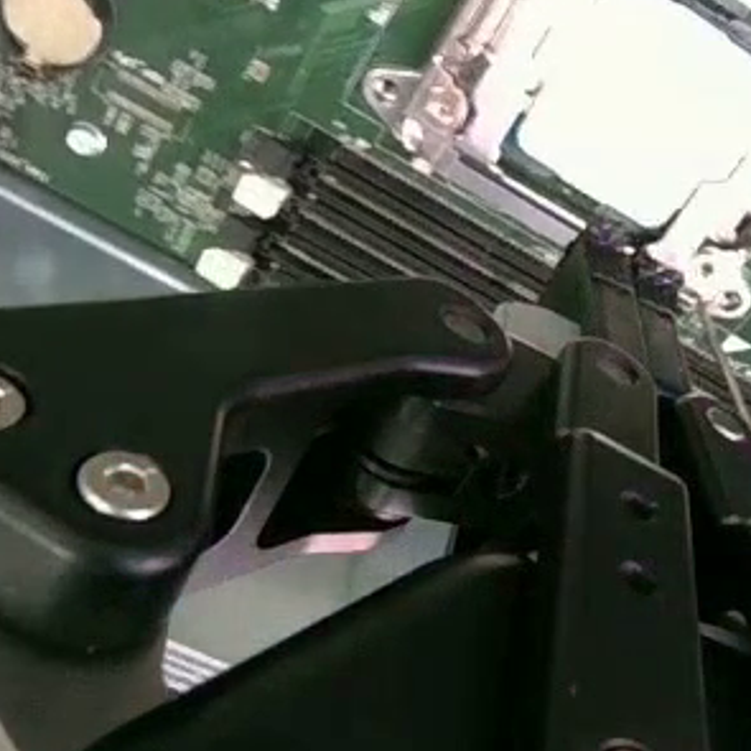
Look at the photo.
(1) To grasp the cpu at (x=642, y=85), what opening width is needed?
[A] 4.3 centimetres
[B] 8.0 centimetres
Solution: [A]
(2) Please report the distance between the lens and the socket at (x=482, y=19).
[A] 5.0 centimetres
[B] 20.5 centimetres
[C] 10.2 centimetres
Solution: [B]
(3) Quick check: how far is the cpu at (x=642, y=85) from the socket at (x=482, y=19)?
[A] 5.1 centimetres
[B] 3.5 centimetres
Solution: [B]
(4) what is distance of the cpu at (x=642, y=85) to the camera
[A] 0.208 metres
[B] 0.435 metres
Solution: [A]
